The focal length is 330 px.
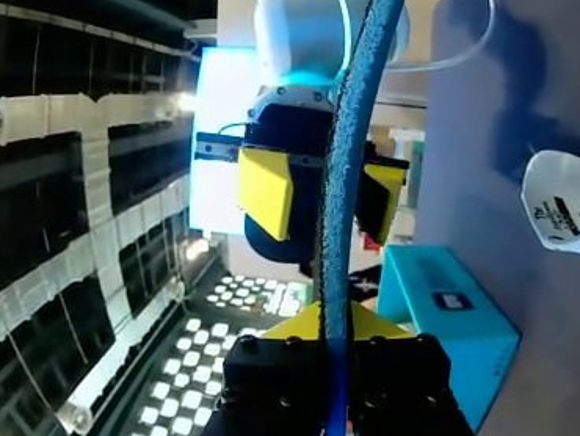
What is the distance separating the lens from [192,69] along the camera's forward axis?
6165 millimetres

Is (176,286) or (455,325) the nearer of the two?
(455,325)

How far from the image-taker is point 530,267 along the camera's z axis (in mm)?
341

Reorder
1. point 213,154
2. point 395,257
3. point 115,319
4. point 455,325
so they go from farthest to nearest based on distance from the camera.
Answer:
point 115,319
point 395,257
point 455,325
point 213,154

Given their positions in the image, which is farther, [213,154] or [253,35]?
[253,35]

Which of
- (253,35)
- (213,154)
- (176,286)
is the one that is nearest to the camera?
(213,154)

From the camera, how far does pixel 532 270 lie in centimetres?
33.6

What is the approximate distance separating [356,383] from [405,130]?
5.894 feet

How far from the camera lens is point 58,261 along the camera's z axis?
12.341ft

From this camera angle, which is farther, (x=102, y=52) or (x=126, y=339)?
(x=126, y=339)

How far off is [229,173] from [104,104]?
3833 millimetres

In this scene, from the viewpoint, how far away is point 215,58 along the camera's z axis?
1.661 m

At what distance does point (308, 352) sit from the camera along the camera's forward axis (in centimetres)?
8.4

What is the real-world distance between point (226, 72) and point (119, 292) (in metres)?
4.791

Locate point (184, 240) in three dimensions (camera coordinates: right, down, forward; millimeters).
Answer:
(-2307, 529, 6971)

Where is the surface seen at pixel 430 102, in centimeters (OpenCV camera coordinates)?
(40.3, -33.0, 85.5)

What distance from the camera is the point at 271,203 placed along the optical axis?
13.7cm

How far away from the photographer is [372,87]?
70 millimetres

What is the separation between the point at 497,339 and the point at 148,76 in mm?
6084

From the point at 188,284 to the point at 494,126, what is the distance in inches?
294.03

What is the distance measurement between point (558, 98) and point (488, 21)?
0.280m

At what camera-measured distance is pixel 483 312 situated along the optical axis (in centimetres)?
40.6

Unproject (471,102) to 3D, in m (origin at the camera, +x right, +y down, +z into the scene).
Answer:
(0.358, -0.225, 0.560)
